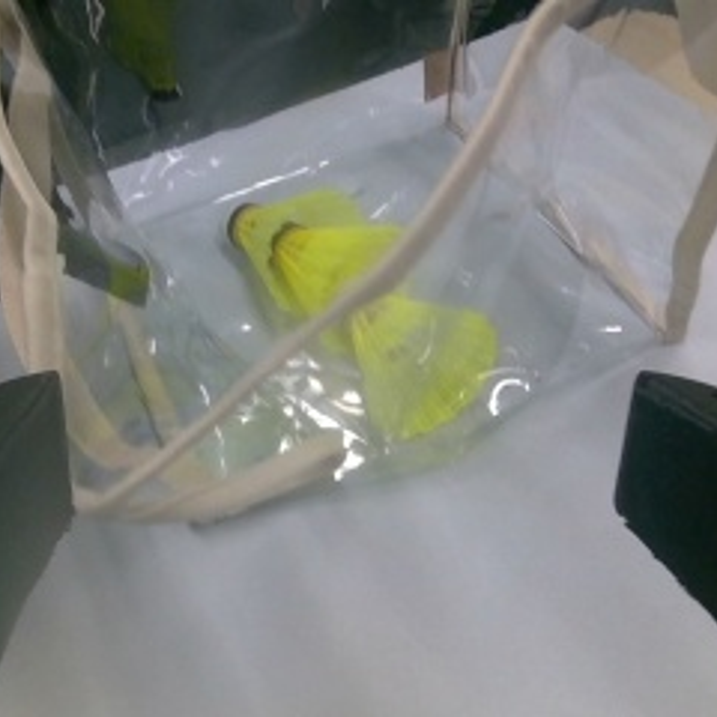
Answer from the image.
### Give me the width of the yellow shuttlecock at (425, 345), please.
2.5 in

### How far from the camera would you say the yellow shuttlecock at (425, 345) is?
11.7 in

